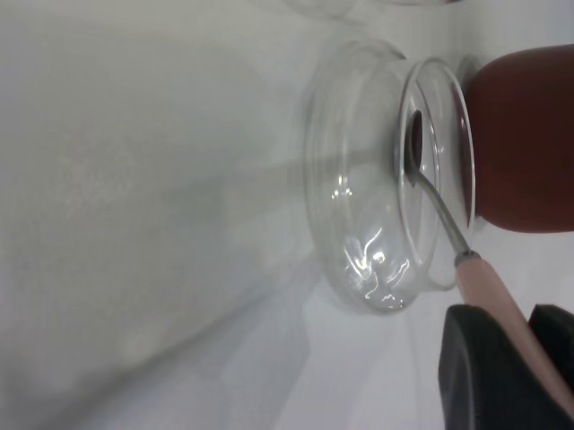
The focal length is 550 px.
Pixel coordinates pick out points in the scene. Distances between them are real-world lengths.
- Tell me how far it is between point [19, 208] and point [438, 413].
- 0.207 m
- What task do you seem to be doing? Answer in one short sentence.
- I seem to be stirring in, or putting a spoon into, a clear container.
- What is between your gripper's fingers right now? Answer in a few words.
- A utensil's pink handle
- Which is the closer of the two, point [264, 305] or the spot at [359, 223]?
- Point [264, 305]
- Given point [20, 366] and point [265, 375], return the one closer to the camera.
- Point [20, 366]
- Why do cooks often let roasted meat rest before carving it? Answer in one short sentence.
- Resting helps the meat keep more of its juices when it is cut.
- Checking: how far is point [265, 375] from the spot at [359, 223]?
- 0.063 m
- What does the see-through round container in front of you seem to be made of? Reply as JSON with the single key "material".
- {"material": "clear glass or plastic"}
